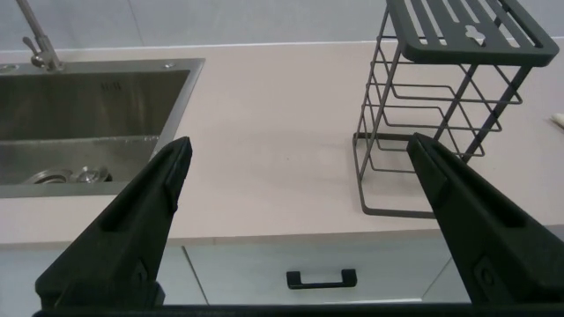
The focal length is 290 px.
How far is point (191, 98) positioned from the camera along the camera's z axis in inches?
21.52

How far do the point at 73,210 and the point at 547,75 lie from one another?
0.858 m

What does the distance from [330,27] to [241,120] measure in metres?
0.400

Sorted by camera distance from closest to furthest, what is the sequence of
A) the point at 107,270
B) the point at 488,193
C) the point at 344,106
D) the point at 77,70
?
the point at 107,270 → the point at 488,193 → the point at 344,106 → the point at 77,70

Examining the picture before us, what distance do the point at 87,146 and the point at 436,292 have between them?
83.2 centimetres

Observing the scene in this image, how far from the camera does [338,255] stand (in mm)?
384

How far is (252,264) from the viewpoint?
0.389 meters

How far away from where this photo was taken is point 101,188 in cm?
38.1

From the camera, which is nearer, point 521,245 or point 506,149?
point 521,245

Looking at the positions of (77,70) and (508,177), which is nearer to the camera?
(508,177)

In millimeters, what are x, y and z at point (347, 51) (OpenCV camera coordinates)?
(163, -265, 675)

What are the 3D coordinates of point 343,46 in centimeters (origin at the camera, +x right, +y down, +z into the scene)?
(15.9, -28.8, 70.0)

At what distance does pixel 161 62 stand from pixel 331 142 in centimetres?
47.4

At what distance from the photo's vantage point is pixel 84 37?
73.8cm

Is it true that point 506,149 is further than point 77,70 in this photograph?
No

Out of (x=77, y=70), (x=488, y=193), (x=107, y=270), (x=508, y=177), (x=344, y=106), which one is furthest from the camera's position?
(x=77, y=70)

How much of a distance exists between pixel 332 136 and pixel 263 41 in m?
0.426

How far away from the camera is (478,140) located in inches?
12.84

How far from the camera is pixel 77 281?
64 mm

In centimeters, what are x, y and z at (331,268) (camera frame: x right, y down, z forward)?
(7.6, 15.0, 40.9)

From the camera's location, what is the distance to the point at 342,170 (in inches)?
15.45

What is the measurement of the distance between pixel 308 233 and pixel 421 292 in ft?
0.997

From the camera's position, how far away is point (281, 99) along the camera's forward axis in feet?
1.746
